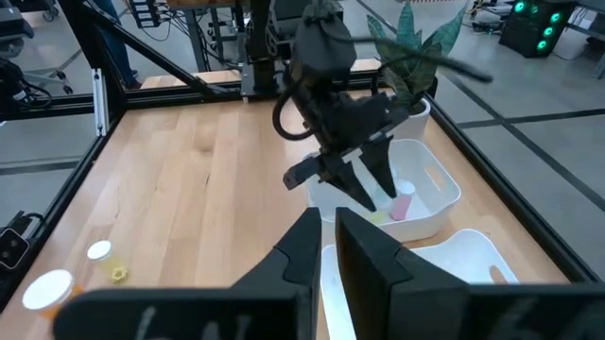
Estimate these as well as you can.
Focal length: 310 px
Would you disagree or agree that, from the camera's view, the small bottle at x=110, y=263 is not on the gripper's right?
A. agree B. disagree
A
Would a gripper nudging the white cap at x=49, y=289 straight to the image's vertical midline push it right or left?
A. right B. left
A
